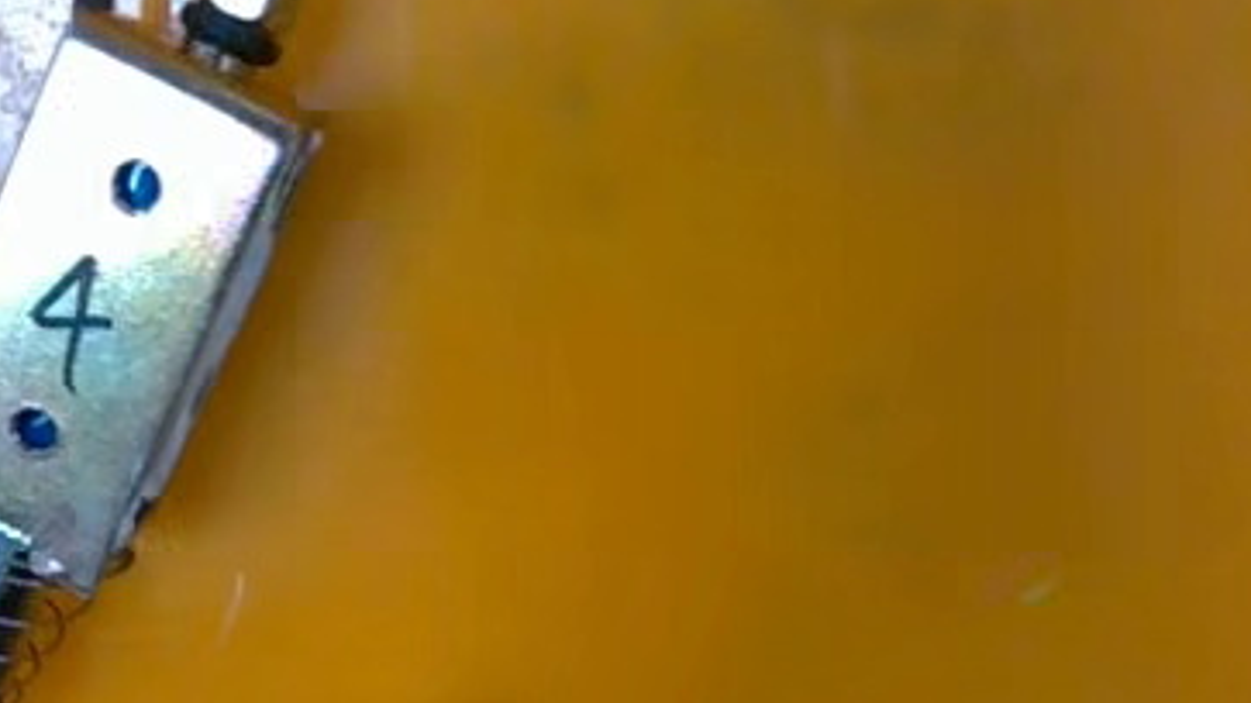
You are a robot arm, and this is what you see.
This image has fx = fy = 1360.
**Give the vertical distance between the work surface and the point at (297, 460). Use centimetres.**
It's 0.0 centimetres up.

